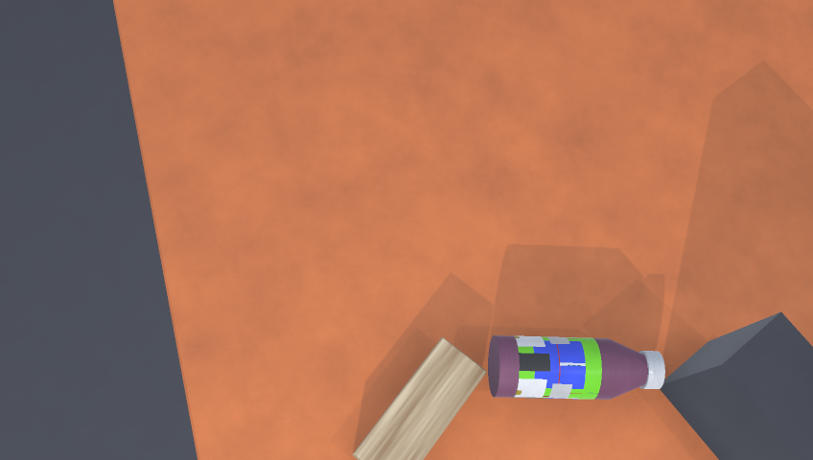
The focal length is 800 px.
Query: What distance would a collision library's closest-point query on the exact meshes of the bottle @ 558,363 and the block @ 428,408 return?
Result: 0.6 cm
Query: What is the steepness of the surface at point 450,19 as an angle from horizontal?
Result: 0°
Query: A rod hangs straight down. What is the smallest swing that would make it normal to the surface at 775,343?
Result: 0°
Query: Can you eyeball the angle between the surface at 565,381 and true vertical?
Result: 54°
